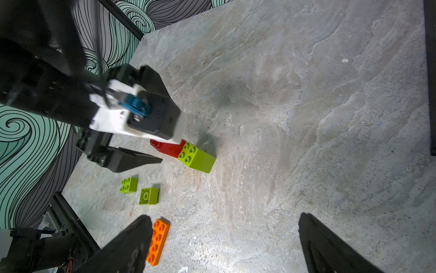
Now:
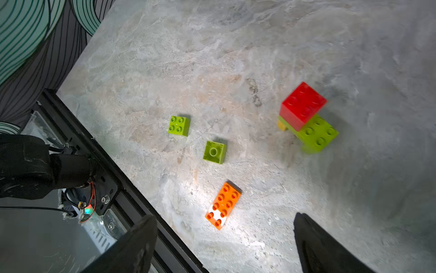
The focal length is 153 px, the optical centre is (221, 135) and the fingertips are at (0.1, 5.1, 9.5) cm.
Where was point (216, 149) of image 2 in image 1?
[147, 193]
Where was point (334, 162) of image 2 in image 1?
[225, 172]
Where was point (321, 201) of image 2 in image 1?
[222, 208]
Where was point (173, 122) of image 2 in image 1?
[123, 183]
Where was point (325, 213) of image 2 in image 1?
[226, 218]
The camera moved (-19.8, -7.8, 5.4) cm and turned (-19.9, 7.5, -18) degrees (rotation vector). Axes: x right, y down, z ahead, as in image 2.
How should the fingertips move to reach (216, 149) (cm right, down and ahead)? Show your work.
Match in image 1: (147, 193)
Lens distortion: small
With the camera's turn undone = (147, 193) rotated by (19.9, -7.5, 18) degrees = (118, 111)
Shift in x = 118 − 216 = -98 px
Pixels from centre = 118 − 221 = -103 px
Depth = (focal length × move right − pixels from centre × move ahead) ÷ shift = (153 × (-19.8) − (-103) × 5.4) ÷ (-98) = (-3029.4 − (-556.2)) ÷ (-98) = -2473.2 ÷ (-98) = 25.2 cm
Right of the camera = (x − centre x) × depth ÷ focal length = (216 − 221) × 25.2 ÷ 153 = -0.8 cm
Down from the camera = (y − centre y) × depth ÷ focal length = (149 − 135) × 25.2 ÷ 153 = 2.3 cm
Offset = (right, down, depth) − fingertips = (-0.8, 2.3, 25.2) − (0.1, 5.1, 9.5) = (-0.9, -2.8, 15.7) cm
Between the fingers? no
